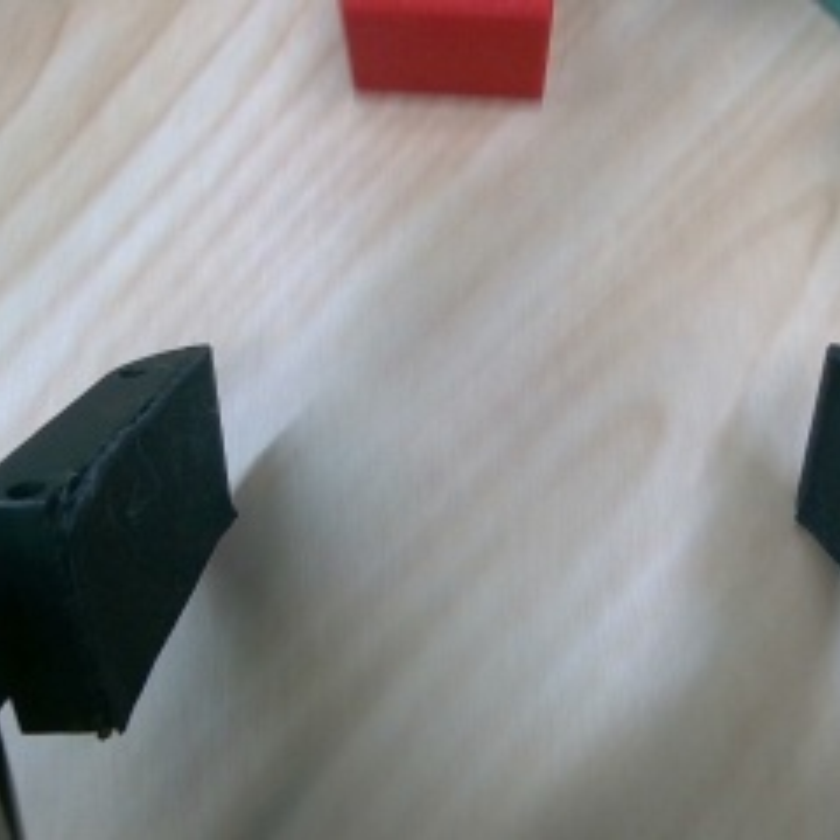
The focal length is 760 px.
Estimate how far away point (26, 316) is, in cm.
11.2
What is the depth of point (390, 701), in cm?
9.3
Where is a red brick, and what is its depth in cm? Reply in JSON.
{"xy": [442, 47], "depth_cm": 11.6}
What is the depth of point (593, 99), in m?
0.126
